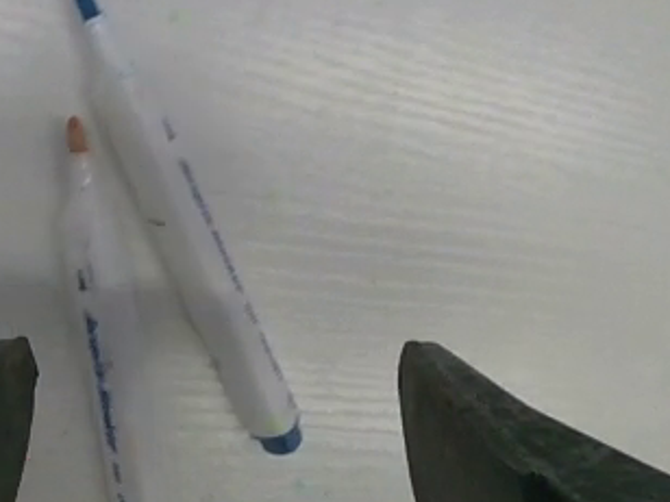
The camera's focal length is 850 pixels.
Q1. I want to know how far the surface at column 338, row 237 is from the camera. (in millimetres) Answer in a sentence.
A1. The distance between the lens and the surface at column 338, row 237 is 203mm.

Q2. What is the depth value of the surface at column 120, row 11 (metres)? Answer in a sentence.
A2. Seen from the camera, the surface at column 120, row 11 lies at a depth of 0.177m.

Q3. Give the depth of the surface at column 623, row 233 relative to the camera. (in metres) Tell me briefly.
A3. The surface at column 623, row 233 sits 0.231m from the camera.

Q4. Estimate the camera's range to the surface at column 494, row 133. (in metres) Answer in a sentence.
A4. From the viewpoint of this photo, the surface at column 494, row 133 is 0.213m away.

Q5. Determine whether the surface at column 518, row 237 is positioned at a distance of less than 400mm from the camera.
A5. Yes

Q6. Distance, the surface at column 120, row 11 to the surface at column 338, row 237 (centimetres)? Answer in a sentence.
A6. The Euclidean distance from the surface at column 120, row 11 to the surface at column 338, row 237 measures 7.1cm.

